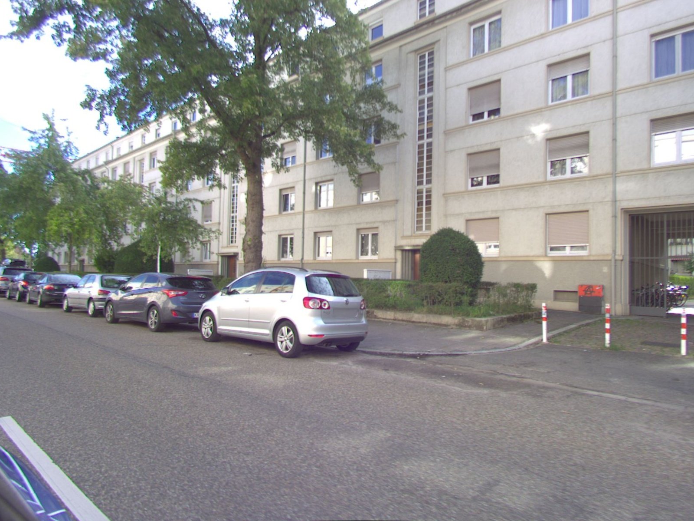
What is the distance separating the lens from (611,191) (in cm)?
1551

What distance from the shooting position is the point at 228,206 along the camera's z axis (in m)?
34.2

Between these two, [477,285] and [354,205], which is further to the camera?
[354,205]

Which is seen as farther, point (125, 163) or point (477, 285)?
point (125, 163)

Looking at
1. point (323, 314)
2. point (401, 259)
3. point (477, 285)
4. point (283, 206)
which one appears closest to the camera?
point (323, 314)

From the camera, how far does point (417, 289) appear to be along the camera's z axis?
12990mm

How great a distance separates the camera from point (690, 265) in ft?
128

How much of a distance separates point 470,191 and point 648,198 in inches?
272

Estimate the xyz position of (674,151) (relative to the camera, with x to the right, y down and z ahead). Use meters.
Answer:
(11.58, -3.74, 14.82)

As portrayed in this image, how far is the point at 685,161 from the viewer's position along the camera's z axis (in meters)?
14.2

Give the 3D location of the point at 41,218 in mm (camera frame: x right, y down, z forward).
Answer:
(-21925, -2926, 32101)

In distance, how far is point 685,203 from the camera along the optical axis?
46.1 feet

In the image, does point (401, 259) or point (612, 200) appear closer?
point (612, 200)

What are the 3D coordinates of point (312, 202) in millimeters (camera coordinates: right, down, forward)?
(-2100, -3466, 26921)

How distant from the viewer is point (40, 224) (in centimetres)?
3200

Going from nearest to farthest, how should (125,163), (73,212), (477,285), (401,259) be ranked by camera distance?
(477,285), (401,259), (73,212), (125,163)

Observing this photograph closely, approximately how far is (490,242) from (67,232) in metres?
27.2

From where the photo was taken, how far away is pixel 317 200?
1060 inches

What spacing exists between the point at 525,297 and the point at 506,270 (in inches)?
170

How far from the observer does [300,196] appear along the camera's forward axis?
91.1 ft

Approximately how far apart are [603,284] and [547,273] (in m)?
2.16

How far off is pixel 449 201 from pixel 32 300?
63.4 ft

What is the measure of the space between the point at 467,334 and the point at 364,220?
45.6 feet
